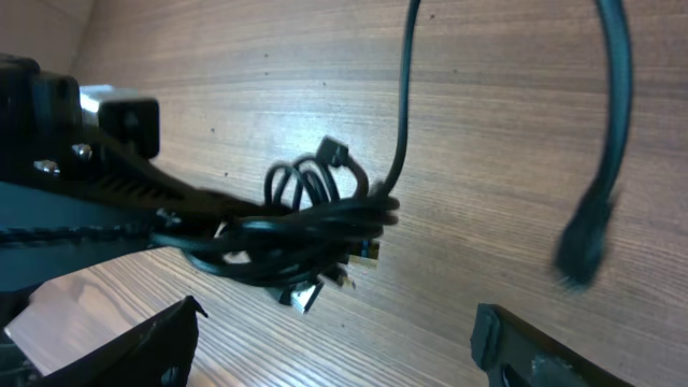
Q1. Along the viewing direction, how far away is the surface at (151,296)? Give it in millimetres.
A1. 506 millimetres

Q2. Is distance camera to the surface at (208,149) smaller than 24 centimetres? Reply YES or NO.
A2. NO

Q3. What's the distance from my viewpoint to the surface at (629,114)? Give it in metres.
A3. 0.272 metres

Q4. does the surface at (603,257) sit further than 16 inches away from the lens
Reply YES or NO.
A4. NO

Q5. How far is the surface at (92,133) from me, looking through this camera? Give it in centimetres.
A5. 15.9 centimetres

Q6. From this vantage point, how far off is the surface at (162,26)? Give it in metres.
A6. 0.639 metres

